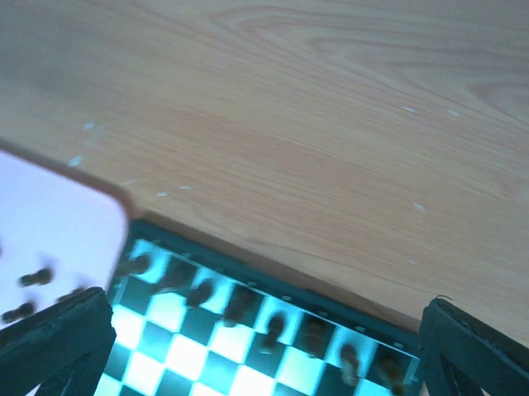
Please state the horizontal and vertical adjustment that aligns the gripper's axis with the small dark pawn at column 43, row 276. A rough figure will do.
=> It's 22 centimeters left and 14 centimeters down.
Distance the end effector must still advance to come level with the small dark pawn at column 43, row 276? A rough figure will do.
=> Approximately 17 centimeters.
